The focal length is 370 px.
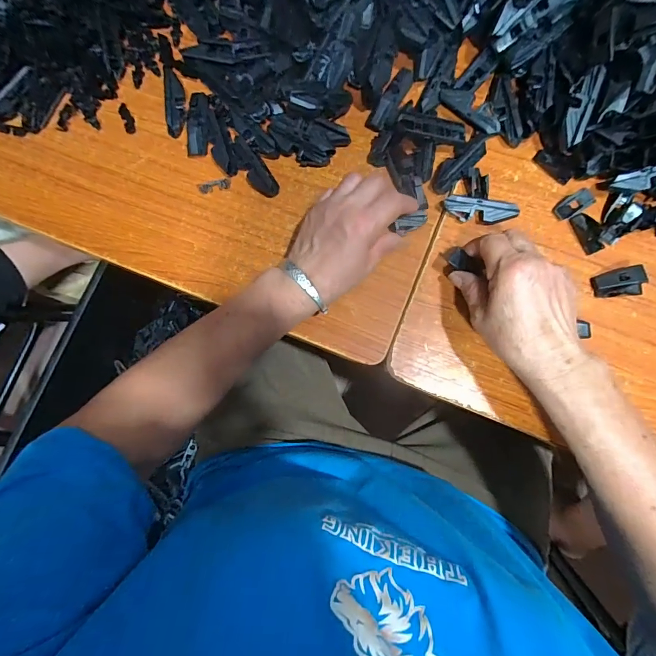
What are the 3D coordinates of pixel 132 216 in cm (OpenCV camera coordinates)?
(-21.5, -12.3, 40.8)

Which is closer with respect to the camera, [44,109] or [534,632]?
[534,632]

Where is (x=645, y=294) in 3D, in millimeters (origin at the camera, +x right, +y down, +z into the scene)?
(310, -33, 364)

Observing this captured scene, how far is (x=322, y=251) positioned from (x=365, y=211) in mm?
49

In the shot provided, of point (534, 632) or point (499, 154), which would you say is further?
point (499, 154)

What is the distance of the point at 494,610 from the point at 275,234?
352 millimetres

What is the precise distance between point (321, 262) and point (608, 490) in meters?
0.272

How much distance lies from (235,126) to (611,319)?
0.434 metres

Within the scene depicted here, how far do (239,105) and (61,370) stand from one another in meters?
0.570

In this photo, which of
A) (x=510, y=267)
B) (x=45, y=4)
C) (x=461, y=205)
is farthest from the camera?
(x=45, y=4)

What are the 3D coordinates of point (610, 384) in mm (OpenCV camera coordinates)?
(205, 41, 270)

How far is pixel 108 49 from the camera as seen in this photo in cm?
42.8

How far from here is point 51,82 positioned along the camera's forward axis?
1.384 feet

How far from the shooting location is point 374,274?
1.256 feet

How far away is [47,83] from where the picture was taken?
0.421 m

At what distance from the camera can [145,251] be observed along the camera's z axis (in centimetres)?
40.1

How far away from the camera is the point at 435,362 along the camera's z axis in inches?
14.35

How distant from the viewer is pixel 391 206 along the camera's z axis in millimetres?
326

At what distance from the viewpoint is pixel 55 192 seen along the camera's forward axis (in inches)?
16.60

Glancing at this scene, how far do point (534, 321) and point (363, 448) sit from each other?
252 millimetres

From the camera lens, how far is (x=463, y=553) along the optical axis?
0.817ft

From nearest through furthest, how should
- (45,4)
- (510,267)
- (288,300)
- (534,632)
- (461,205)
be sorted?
(534,632), (510,267), (288,300), (461,205), (45,4)

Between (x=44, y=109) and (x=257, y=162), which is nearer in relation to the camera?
(x=257, y=162)
